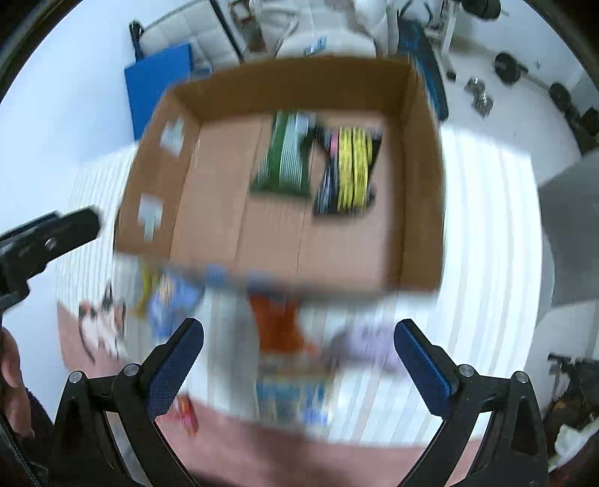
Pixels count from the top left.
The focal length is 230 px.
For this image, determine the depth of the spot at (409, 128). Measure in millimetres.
202
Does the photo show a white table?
yes
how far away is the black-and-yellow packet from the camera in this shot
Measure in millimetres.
249
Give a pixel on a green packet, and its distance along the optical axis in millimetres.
(286, 157), 253 mm
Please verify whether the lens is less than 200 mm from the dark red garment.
not in frame
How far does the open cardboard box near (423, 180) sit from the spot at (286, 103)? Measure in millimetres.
205
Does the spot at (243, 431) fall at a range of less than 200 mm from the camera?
no
